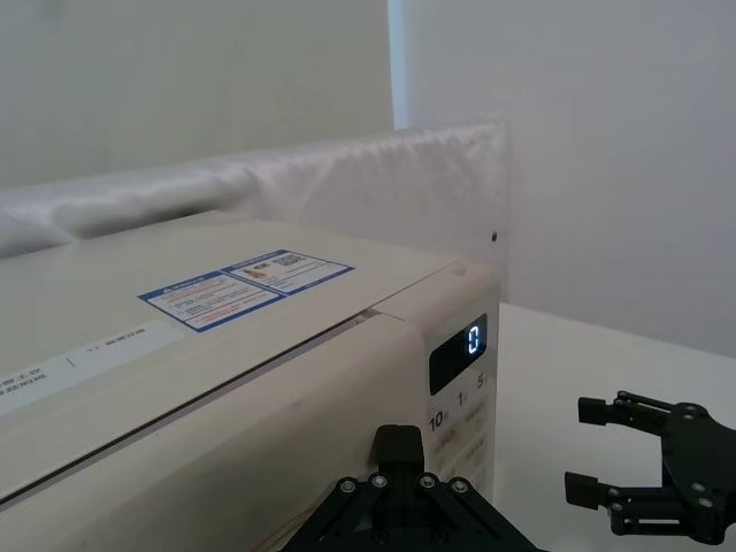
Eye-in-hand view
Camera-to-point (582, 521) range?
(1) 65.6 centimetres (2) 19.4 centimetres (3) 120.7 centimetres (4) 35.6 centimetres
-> (4)
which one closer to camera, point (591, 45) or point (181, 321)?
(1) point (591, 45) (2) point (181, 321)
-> (2)
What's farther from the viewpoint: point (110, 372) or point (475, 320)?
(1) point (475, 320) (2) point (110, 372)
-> (1)
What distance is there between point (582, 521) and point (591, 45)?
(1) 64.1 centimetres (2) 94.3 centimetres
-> (1)
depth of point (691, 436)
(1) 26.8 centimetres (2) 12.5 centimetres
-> (1)
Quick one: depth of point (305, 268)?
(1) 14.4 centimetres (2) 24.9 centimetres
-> (2)
